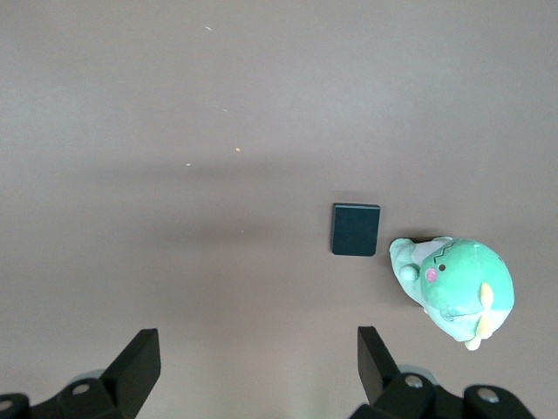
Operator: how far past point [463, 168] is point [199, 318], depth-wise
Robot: About 9 centimetres
